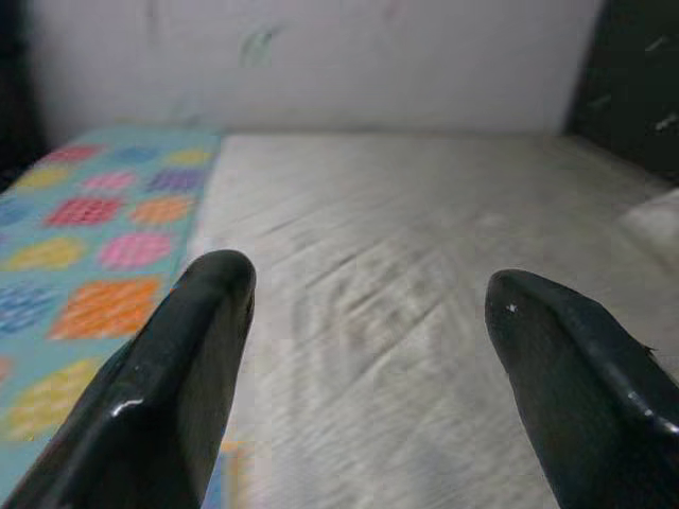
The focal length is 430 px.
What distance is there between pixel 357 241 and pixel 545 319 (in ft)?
2.631

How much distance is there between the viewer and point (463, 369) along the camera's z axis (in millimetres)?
597

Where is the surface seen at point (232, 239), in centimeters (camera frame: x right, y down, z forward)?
(-22.1, -2.7, 86.1)

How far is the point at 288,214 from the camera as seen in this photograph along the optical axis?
958 millimetres

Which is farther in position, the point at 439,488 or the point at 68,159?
the point at 68,159

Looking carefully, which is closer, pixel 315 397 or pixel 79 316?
pixel 315 397

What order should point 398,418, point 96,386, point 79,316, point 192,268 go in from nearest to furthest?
point 96,386, point 192,268, point 398,418, point 79,316

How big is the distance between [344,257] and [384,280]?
0.100m

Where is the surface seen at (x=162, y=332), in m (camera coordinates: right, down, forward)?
(-0.028, 0.012, 0.067)

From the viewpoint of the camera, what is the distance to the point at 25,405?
0.511 metres

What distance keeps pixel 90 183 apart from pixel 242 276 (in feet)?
3.648

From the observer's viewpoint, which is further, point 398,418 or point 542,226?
point 542,226

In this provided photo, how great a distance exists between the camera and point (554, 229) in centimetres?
96.6

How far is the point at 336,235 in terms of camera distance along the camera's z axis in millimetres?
891

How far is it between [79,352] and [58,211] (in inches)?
18.18

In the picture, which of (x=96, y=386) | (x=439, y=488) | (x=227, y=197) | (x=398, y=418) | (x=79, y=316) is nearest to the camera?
(x=96, y=386)

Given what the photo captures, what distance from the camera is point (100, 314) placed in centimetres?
65.2

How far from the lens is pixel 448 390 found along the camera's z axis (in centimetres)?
56.3

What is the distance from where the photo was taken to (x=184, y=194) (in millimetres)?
1013

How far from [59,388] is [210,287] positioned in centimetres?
58.2

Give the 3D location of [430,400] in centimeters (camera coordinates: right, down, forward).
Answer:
(10.7, 18.6, 54.9)

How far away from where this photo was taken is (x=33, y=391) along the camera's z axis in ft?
1.732
